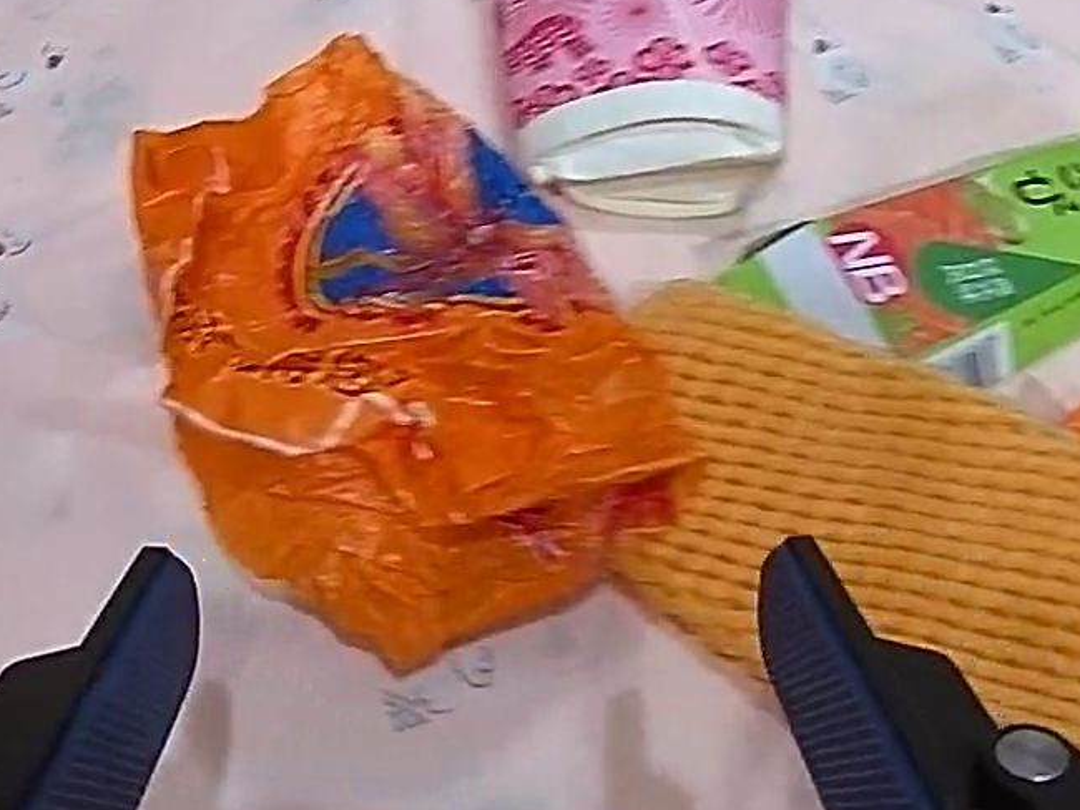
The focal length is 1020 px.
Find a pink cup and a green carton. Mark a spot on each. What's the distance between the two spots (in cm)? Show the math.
Pink cup: pixel (638, 4), depth ≈ 24.4 cm
Green carton: pixel (971, 274), depth ≈ 22.4 cm
Difference in the image plane ≈ 10.3 cm
Depth difference = 24.4 − 22.4 = 2.0 cm
Straight-line distance = √(difference in the image plane² + depth difference²) = √(10.3² + 2.0²) = 10.5 cm
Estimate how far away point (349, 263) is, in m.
0.211
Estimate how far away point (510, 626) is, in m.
0.187
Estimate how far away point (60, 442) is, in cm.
20.2
